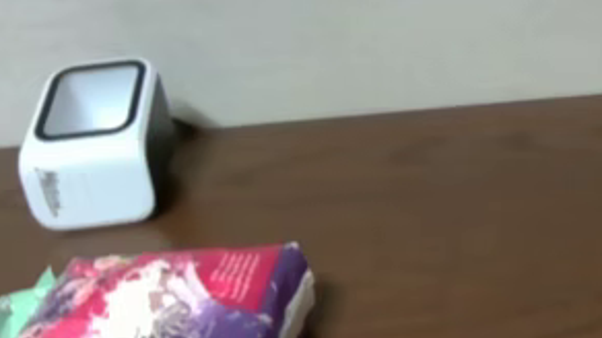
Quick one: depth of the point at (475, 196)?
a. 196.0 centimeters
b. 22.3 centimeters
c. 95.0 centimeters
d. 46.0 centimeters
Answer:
d.
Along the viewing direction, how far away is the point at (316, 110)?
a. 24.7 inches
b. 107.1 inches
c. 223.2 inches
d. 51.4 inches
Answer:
a.
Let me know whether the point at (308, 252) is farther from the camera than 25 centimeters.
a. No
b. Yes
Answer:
b.
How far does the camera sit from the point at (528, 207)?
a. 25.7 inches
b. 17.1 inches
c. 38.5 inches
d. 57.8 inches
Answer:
b.
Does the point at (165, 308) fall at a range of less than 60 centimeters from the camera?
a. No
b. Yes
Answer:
b.
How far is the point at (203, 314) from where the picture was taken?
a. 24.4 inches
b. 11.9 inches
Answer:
b.
